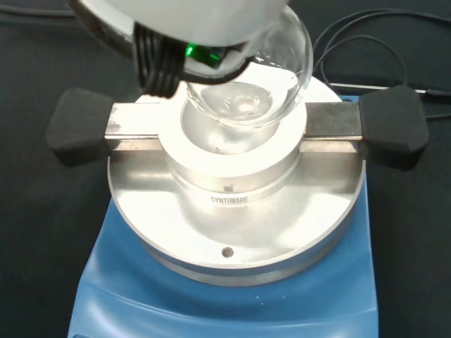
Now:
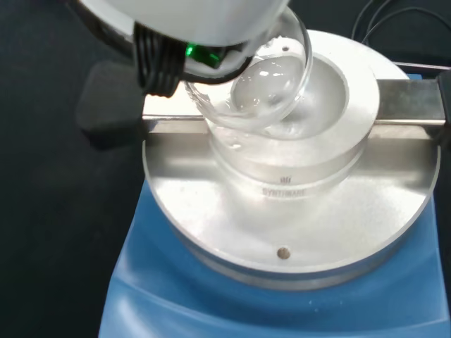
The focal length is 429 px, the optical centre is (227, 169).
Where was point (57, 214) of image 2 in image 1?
[35, 228]
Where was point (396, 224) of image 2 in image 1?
[325, 224]
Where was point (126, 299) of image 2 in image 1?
[94, 299]
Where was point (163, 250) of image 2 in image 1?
[127, 255]
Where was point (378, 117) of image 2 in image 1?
[305, 135]
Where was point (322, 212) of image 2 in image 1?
[262, 216]
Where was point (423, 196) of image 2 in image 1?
[349, 200]
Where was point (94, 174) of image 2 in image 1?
[70, 191]
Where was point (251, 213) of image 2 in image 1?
[202, 218]
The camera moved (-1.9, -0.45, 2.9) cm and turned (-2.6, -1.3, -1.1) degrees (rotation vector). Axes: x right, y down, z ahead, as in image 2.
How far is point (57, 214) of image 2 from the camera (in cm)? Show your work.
Match in image 1: (35, 228)
Lens distortion: small
With the camera's turn undone = (35, 228) rotated by (2.6, 1.3, 1.1) degrees = (47, 204)
Disparity in x = 47 - 57 = -10 px
Pixels from centre = 47 - 227 = -180 px
Depth = (focal length × move right - pixels from centre × move ahead) / disparity = (429 × (-1.9) - (-180) × 2.9) / (-10) = (-815.1 - (-522)) / (-10) = -293.1 / (-10) = 29.3 cm
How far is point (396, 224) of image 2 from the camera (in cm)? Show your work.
Match in image 1: (325, 224)
Lens distortion: small
With the camera's turn undone = (325, 224) rotated by (2.6, 1.3, 1.1) degrees = (334, 207)
Disparity in x = 334 - 396 = -62 px
Pixels from centre = 334 - 227 = 107 px
Depth = (focal length × move right - pixels from centre × move ahead) / disparity = (429 × (-1.9) - 107 × 2.9) / (-62) = (-815.1 - 310.3) / (-62) = -1125.4 / (-62) = 18.2 cm
